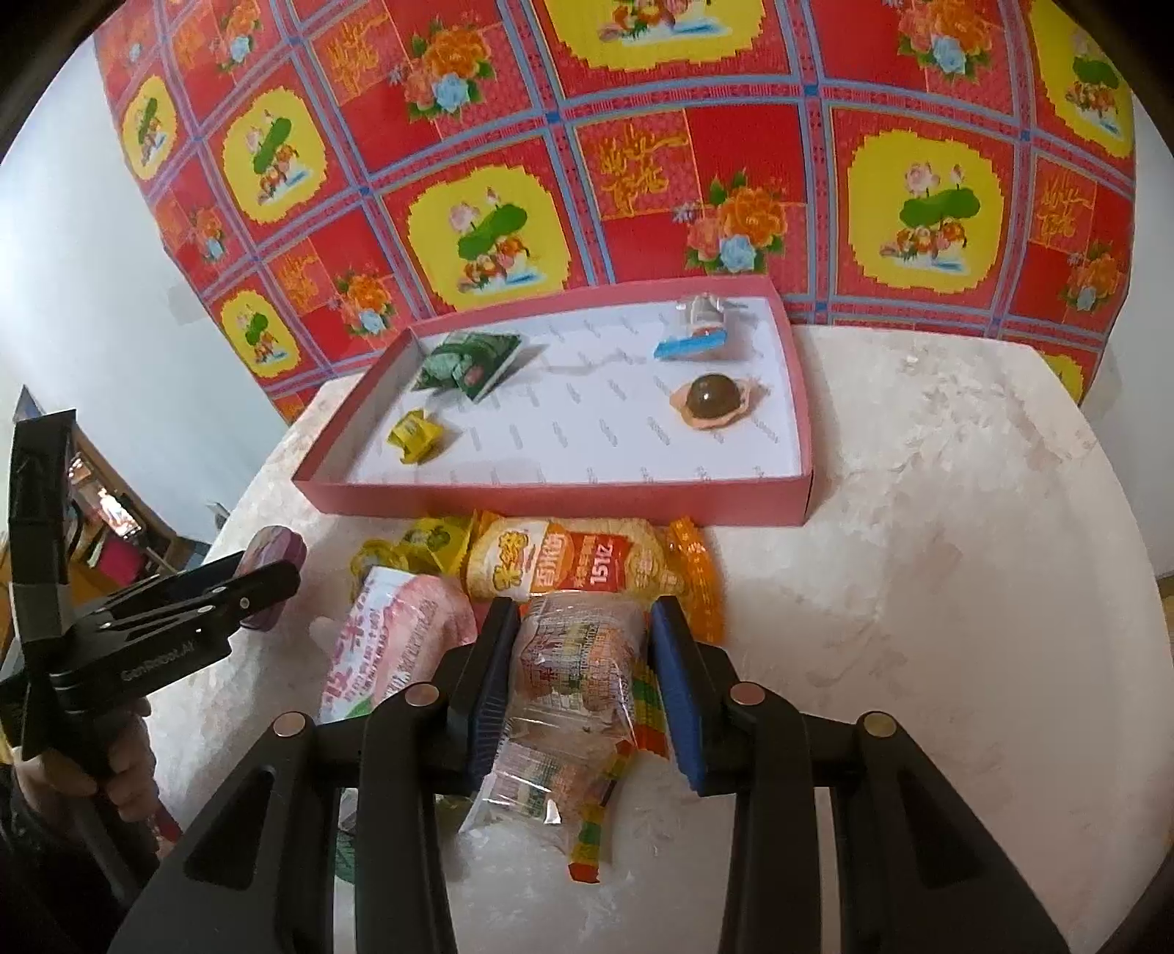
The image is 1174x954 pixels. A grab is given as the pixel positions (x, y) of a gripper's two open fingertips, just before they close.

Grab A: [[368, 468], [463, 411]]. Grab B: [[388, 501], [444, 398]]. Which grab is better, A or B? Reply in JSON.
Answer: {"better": "A", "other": "blocked"}

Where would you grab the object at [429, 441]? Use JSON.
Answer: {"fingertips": [[386, 467], [451, 418]]}

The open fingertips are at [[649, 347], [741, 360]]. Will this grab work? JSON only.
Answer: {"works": true}

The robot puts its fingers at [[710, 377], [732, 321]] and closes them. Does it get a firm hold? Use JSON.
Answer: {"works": false, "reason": "blocked"}

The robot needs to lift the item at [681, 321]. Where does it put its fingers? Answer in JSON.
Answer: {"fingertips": [[642, 349], [744, 340]]}

